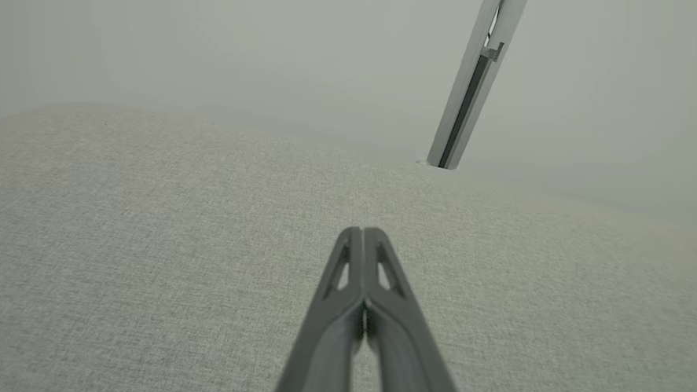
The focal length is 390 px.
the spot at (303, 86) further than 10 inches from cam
yes
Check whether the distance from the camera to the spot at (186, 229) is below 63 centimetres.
yes
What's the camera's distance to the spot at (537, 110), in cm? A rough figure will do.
76 centimetres
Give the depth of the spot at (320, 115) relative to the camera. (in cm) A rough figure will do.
80 centimetres
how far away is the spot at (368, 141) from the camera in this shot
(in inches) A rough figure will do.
32 inches
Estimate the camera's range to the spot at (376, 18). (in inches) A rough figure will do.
28 inches
